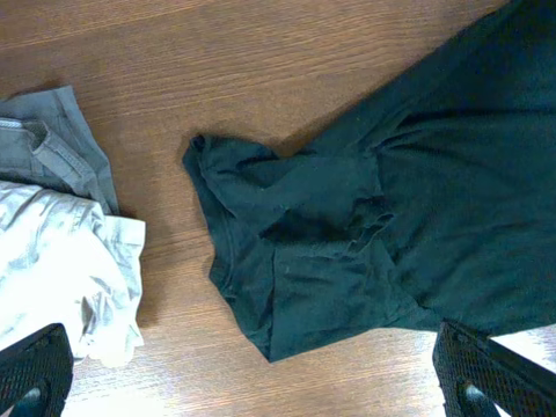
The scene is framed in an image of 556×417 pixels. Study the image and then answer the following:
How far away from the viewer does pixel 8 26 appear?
16.08 inches

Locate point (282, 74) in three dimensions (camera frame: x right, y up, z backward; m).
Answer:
(0.004, 0.146, -0.410)

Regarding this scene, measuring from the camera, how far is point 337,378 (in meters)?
0.422

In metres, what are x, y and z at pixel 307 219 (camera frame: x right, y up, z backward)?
(0.031, -0.012, -0.408)

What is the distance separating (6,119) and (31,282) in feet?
0.589

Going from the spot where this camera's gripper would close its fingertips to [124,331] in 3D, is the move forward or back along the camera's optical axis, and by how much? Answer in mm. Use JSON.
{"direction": "forward", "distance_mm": 268}

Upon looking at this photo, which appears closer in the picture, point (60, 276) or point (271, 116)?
point (60, 276)

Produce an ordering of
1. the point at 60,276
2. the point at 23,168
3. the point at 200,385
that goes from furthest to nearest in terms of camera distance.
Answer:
1. the point at 200,385
2. the point at 23,168
3. the point at 60,276

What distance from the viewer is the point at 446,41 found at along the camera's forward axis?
0.409 meters

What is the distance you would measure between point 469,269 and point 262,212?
231 mm

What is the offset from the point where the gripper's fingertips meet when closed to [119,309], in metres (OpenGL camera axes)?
(-0.149, -0.066, -0.266)

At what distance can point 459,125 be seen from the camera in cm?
40.8

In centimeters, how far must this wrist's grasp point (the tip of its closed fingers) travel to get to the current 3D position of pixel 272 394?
37.2

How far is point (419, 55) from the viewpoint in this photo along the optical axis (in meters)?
0.409

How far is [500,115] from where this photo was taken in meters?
0.408

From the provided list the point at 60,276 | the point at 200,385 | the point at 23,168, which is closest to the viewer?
the point at 60,276

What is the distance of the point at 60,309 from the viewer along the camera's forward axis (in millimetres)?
348

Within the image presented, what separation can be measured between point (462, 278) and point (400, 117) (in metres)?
0.185

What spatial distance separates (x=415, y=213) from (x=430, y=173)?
0.046m

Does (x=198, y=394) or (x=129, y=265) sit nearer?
(x=129, y=265)

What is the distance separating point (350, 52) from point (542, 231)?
280mm

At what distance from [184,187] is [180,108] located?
0.287 ft

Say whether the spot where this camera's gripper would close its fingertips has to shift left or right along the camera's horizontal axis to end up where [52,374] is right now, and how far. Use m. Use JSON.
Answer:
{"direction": "left", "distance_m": 0.046}

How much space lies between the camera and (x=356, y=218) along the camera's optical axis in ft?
1.347

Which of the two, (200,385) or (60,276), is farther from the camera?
(200,385)

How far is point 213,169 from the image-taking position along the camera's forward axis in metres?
0.398

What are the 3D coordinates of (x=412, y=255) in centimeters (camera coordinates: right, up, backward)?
(14.4, -5.0, -41.3)
